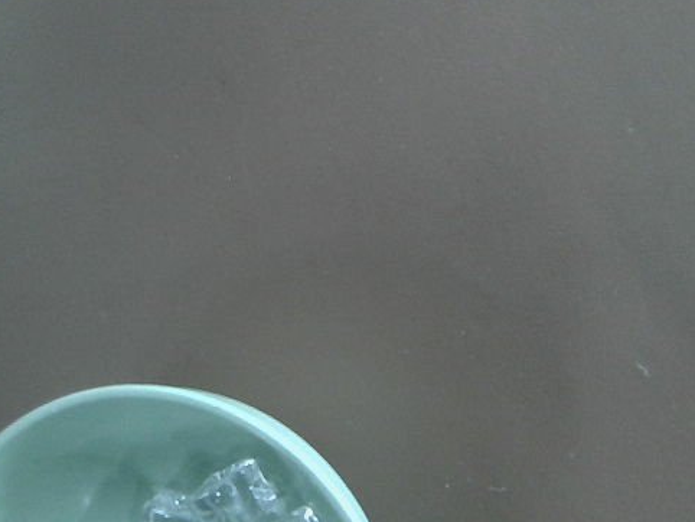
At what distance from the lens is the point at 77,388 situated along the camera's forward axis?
24.0 cm

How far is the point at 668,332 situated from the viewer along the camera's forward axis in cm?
20.8

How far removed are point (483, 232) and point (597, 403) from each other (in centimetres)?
6.2

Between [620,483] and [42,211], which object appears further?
[42,211]

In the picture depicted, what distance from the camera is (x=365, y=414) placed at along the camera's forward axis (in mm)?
222

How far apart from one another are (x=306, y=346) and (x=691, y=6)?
0.529ft

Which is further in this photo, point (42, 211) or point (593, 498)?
point (42, 211)

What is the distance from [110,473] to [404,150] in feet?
0.475

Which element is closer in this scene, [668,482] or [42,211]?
[668,482]

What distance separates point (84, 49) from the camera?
0.241 m

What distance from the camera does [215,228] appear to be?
0.232m

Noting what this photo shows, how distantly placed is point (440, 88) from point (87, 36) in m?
0.132

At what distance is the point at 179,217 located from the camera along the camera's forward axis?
234mm

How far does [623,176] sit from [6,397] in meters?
0.229

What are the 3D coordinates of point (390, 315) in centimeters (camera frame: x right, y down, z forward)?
(1.4, 1.8, 22.1)

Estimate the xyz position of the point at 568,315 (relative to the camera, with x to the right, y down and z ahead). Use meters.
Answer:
(0.068, 0.017, 0.212)

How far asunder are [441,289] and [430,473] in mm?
59

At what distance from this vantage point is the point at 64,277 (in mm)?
241

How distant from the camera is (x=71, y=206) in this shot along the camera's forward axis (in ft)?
0.791

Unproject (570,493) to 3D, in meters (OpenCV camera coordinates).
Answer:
(0.068, 0.071, 0.212)

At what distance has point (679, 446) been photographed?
20.7cm
